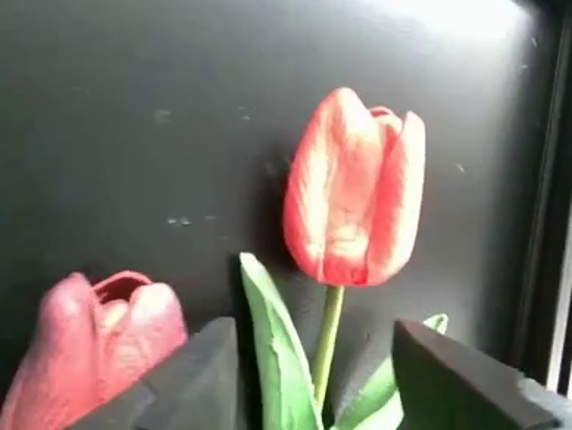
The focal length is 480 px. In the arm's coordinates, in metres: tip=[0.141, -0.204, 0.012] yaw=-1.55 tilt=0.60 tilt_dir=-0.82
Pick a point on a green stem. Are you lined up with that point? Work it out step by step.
Green stem: at (331, 309)
Spot straight below the gripper: (294, 329)
Error right in the image: about 0.014 m
Error up in the image: about 0.004 m
Image right, in the arm's axes = (cos(yaw), sin(yaw)) = (cos(-1.55), sin(-1.55)) = (0.021, -1.000)
Image up, in the arm's axes = (-sin(yaw), cos(yaw)) = (1.000, 0.021)
Move = error right * image right + error up * image up = 0.014 * (0.021, -1.000) + 0.004 * (1.000, 0.021) = (0.004, -0.014) m
Target = tip + move = (0.141, -0.204) + (0.004, -0.014) = (0.145, -0.218) m
Distance to move = sqrt(0.004^2 + (-0.014)^2) = 0.015 m
Lined up (within 0.02 m)? 0.015 < 0.02, so yes
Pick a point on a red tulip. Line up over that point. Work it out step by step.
Red tulip: at (356, 175)
Spot straight below the gripper: (294, 329)
Error right in the image: about 0.009 m
Error up in the image: about 0.037 m
Image right, in the arm's axes = (cos(yaw), sin(yaw)) = (cos(-1.55), sin(-1.55)) = (0.021, -1.000)
Image up, in the arm's axes = (-sin(yaw), cos(yaw)) = (1.000, 0.021)
Move = error right * image right + error up * image up = 0.009 * (0.021, -1.000) + 0.037 * (1.000, 0.021) = (0.037, -0.008) m
Target = tip + move = (0.141, -0.204) + (0.037, -0.008) = (0.178, -0.212) m
Distance to move = sqrt(0.037^2 + (-0.008)^2) = 0.038 m
Lined up already (within 0.02 m)? 0.038 >= 0.02, so no
